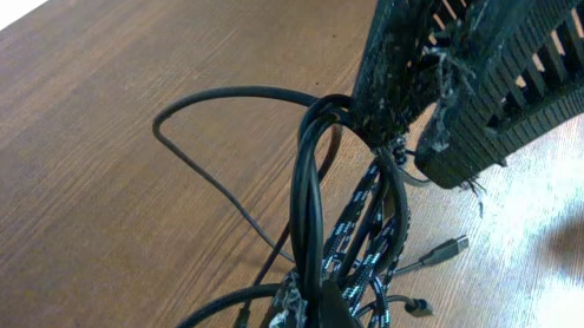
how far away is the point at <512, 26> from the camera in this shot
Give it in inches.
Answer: 2.5 in
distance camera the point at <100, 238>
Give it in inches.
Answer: 13.6 in
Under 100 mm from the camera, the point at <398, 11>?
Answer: yes
